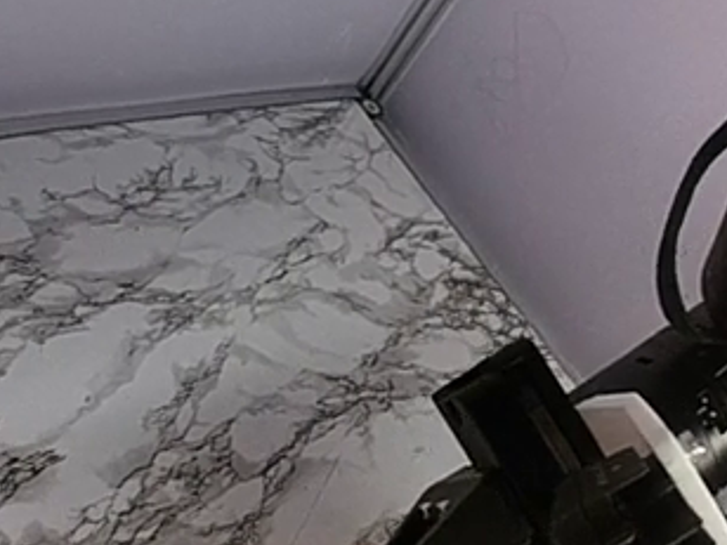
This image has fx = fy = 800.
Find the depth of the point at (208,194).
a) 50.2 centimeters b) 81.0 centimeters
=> b) 81.0 centimeters
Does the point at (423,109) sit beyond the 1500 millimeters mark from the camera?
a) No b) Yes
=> a) No
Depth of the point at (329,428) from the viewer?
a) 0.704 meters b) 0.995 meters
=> a) 0.704 meters
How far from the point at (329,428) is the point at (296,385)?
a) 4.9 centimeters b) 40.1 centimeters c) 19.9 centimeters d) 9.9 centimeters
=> a) 4.9 centimeters
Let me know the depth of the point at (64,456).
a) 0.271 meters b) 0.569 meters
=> b) 0.569 meters
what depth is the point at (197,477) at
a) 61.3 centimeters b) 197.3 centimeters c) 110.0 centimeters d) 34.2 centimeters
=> a) 61.3 centimeters
